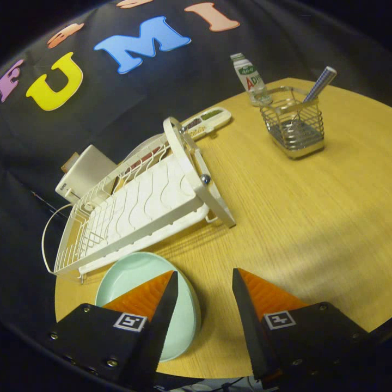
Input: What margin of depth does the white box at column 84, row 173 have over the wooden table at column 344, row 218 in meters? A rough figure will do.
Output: 0.29 m.
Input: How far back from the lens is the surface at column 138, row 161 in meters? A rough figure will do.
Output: 0.43 m.
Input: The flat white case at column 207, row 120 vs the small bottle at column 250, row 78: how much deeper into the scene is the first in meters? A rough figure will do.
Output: 0.13 m.
